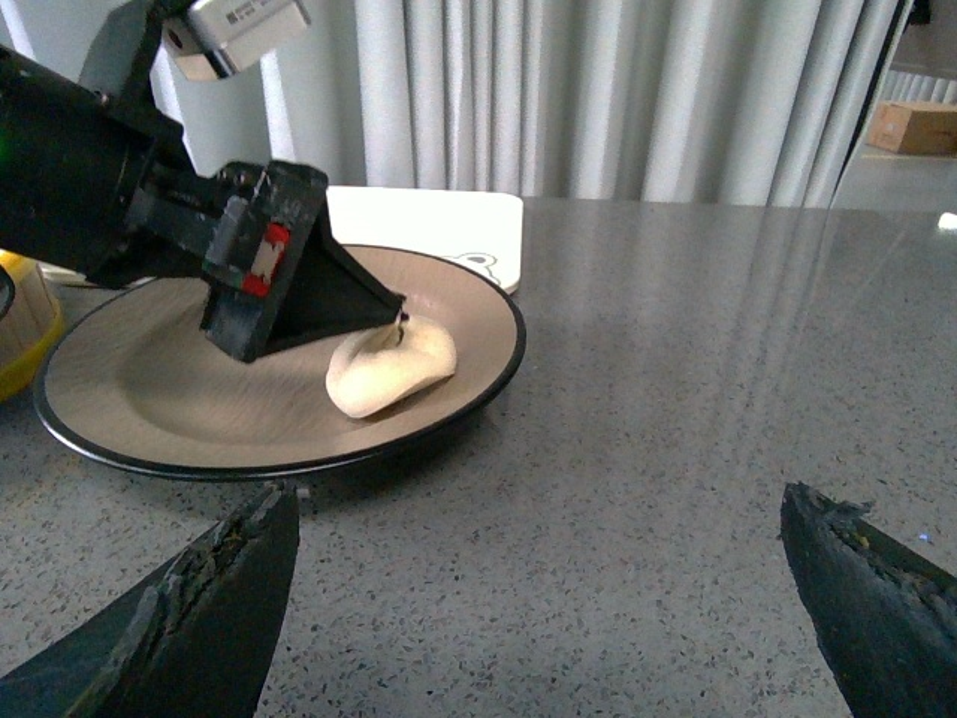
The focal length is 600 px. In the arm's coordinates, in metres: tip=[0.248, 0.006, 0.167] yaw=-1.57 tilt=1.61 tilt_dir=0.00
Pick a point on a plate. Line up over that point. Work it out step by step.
Plate: at (135, 389)
Spot straight below the gripper: below the picture
Error right in the picture ~ -0.166 m
Error up in the picture ~ 0.155 m
Picture right, in the arm's axes = (cos(yaw), sin(yaw)) = (cos(-1.57), sin(-1.57)) = (0.001, -1.000)
Picture up, in the arm's axes = (-sin(yaw), cos(yaw)) = (1.000, 0.001)
Move = error right * picture right + error up * picture up = -0.166 * (0.001, -1.000) + 0.155 * (1.000, 0.001) = (0.155, 0.166) m
Goal = tip + move = (0.248, 0.006) + (0.155, 0.166) = (0.403, 0.172) m
Length of the move = sqrt(0.155**2 + 0.166**2) = 0.227 m
Lined up already (within 0.02 m)? 0.227 >= 0.02, so no
